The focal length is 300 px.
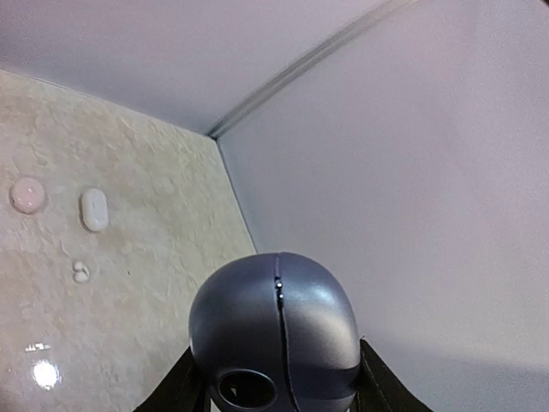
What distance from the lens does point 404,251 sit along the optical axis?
537 millimetres

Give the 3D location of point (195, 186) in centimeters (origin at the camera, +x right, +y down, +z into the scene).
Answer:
(-17.0, -4.3, 62.1)

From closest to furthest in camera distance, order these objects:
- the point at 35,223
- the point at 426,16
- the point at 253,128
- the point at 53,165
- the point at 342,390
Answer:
the point at 342,390, the point at 35,223, the point at 53,165, the point at 426,16, the point at 253,128

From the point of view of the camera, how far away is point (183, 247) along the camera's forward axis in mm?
505

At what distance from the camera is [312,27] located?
597 millimetres

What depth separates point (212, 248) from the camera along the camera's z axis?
1.855 feet

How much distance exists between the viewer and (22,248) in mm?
267

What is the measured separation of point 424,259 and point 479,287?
12.5cm

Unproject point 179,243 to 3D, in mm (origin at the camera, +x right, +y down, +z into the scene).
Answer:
(-168, 66, 501)

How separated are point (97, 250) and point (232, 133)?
1.733 feet

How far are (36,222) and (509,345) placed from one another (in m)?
0.801

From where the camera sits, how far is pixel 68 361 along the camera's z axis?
0.249m

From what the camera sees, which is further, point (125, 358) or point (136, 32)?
point (136, 32)

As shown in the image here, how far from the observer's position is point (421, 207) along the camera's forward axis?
528mm

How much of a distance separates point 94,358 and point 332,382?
0.340 meters

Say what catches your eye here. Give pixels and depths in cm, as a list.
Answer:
- round pink case (28, 194): 28.4 cm
- white case (94, 210): 36.5 cm

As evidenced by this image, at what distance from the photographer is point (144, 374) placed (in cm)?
32.0

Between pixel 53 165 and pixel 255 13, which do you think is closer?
pixel 53 165
